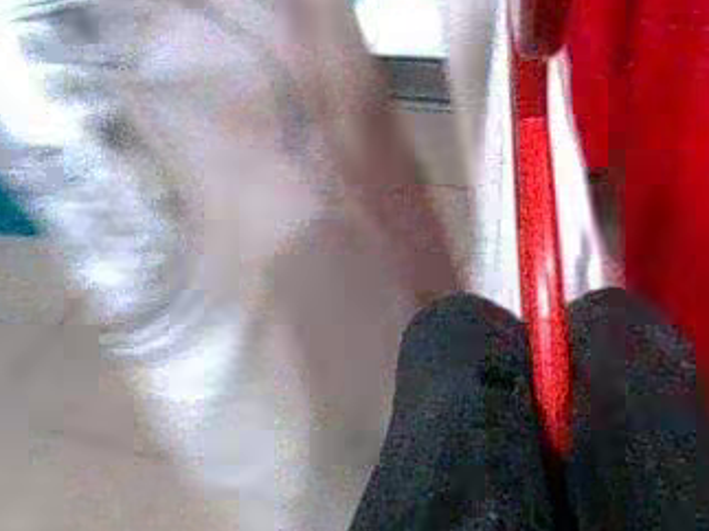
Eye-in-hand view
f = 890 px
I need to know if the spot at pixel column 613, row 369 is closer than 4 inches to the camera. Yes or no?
Yes.

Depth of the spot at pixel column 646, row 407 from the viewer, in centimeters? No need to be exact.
Approximately 7 centimeters.

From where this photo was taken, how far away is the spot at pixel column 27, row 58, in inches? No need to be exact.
Approximately 8 inches.

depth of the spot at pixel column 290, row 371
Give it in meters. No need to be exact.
Approximately 0.28 meters.

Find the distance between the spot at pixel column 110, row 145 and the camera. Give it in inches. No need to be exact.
Approximately 9 inches.

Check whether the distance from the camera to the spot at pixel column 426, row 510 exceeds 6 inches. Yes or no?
No.

